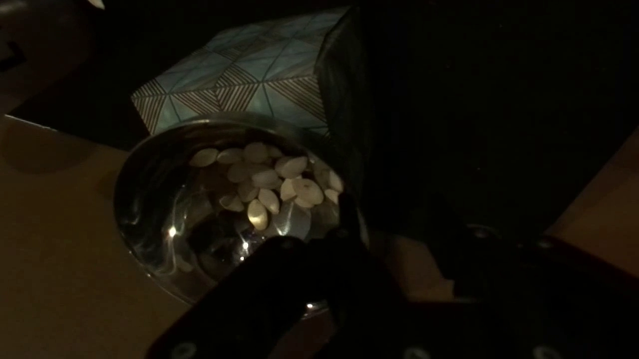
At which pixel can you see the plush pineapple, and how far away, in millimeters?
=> I can't find the plush pineapple in this picture.
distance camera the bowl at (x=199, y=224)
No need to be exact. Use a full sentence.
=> In this image, the depth of the bowl at (x=199, y=224) is roughly 213 mm.
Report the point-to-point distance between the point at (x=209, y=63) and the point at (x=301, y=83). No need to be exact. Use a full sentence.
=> The vector from the point at (x=209, y=63) to the point at (x=301, y=83) has a length of 75 mm.
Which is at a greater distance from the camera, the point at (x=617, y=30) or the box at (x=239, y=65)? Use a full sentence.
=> Of the two, the point at (x=617, y=30) and the box at (x=239, y=65), the farther is the point at (x=617, y=30).
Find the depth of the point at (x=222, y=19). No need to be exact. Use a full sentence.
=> The point at (x=222, y=19) is at a depth of 301 mm.
